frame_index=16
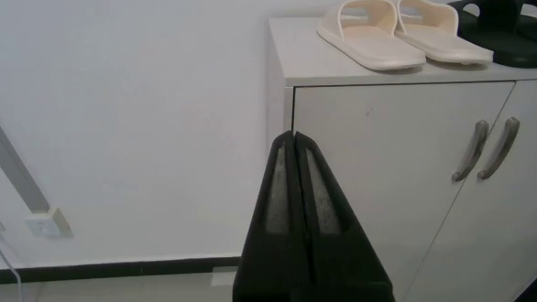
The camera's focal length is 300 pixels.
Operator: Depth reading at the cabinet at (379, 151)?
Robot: About 396 mm
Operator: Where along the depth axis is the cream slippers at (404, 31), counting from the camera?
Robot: About 410 mm
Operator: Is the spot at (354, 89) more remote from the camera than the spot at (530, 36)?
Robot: No
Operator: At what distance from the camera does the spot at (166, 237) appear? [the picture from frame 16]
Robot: About 902 mm
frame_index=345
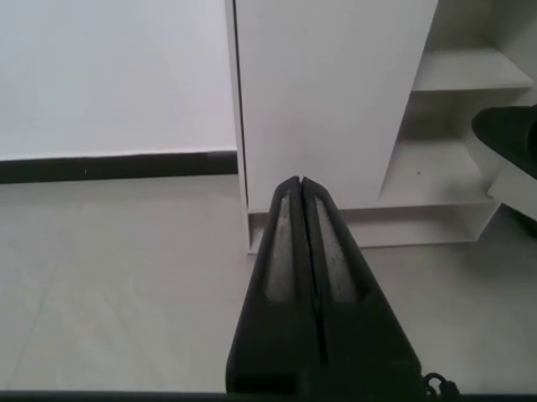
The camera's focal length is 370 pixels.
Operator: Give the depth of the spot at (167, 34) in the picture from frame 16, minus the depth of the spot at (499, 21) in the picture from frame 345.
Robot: -138 mm
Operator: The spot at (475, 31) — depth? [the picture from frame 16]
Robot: About 424 mm
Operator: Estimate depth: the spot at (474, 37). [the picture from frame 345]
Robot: About 769 mm
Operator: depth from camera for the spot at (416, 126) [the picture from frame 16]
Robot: About 380 mm
